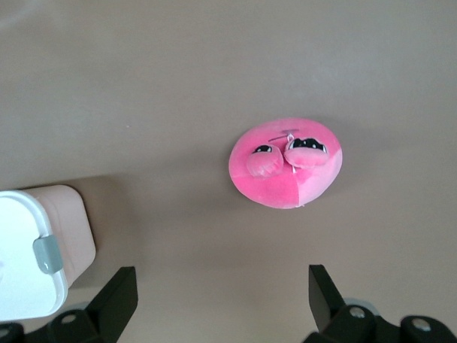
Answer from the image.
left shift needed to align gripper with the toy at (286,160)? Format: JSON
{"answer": false}

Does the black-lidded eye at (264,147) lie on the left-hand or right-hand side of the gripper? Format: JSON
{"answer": "right"}

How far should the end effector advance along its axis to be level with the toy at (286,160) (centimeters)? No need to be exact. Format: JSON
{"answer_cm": 25}

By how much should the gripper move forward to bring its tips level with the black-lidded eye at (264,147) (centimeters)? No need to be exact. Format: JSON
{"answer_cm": 25}

